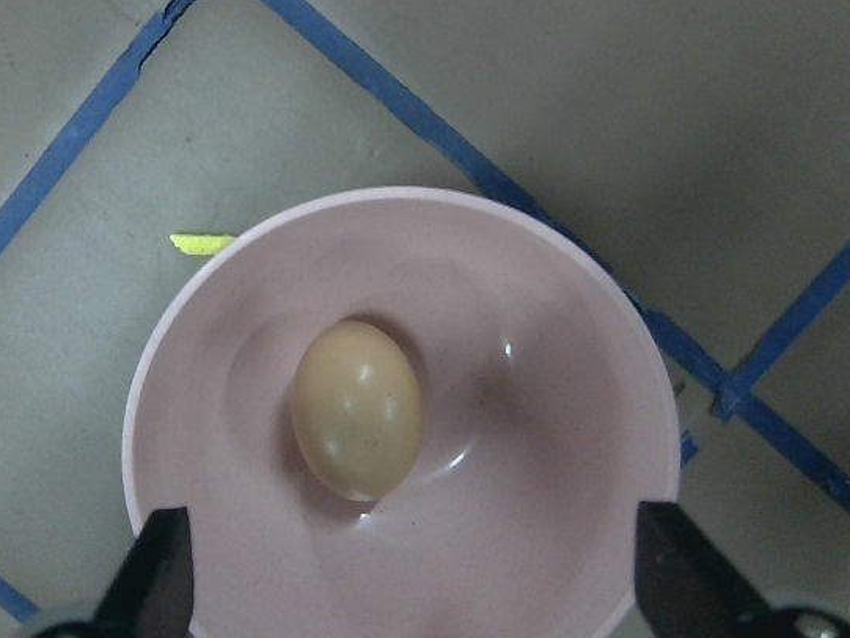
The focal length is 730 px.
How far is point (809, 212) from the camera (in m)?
0.25
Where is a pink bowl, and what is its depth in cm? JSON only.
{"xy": [506, 535], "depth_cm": 23.4}
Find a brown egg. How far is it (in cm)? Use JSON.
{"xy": [355, 398], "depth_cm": 22.7}
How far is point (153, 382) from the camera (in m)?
0.20
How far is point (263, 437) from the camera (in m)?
0.25
